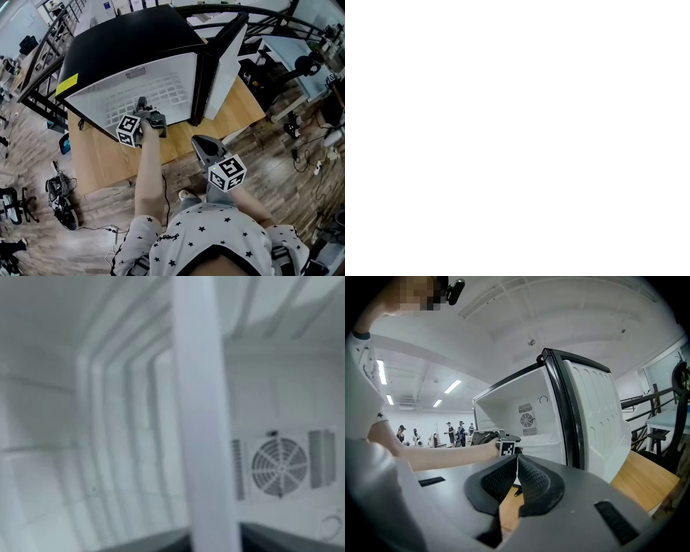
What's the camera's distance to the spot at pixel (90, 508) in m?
0.201
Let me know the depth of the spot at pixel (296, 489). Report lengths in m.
0.188
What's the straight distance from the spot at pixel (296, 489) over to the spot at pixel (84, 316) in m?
0.319
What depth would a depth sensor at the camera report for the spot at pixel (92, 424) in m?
0.235
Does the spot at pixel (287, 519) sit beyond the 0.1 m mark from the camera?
Yes.
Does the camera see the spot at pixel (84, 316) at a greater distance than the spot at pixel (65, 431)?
No.
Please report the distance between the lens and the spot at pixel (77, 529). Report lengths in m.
0.174
